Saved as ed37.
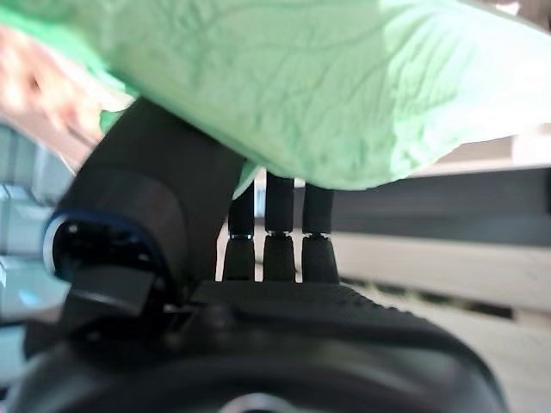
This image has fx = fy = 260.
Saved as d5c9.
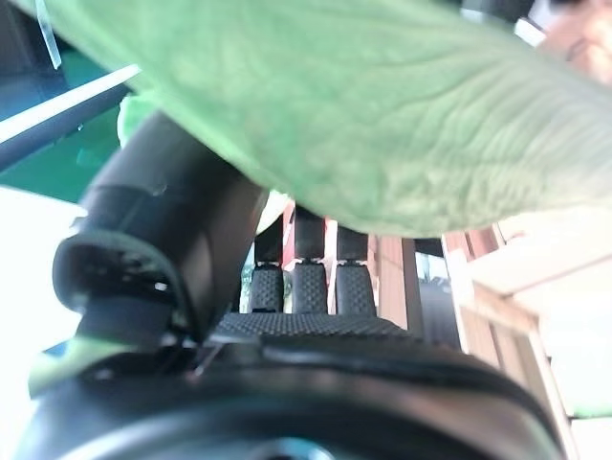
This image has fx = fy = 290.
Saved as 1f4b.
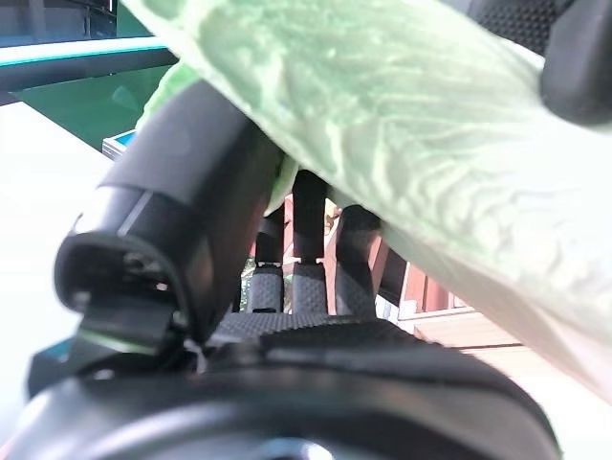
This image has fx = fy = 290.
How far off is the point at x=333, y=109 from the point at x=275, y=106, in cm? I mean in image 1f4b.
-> 1.5 cm
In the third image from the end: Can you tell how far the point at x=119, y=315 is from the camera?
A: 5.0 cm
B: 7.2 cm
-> A: 5.0 cm
